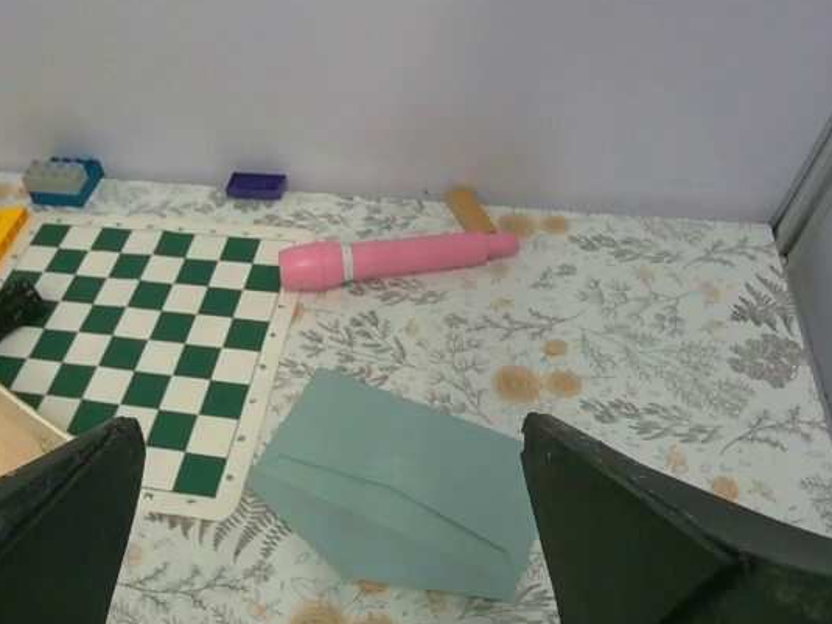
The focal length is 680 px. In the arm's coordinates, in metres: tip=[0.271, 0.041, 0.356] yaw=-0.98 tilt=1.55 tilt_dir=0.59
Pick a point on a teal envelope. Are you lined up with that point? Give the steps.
Teal envelope: pixel (389, 480)
Spot straight below the gripper: below the picture
Error right in the picture ≈ 0.012 m
Error up in the picture ≈ 0.172 m
Picture right, in the arm's axes = (cos(yaw), sin(yaw)) = (cos(-0.98), sin(-0.98)) = (0.557, -0.830)
Picture up, in the arm's axes = (-sin(yaw), cos(yaw)) = (0.830, 0.557)
Move = error right * picture right + error up * picture up = 0.012 * (0.557, -0.830) + 0.172 * (0.830, 0.557) = (0.149, 0.086) m
Goal = tip + move = (0.271, 0.041) + (0.149, 0.086) = (0.420, 0.127) m
Length of the move = sqrt(0.149^2 + 0.086^2) = 0.172 m
Lined up (within 0.02 m)? 0.172 >= 0.02, so no
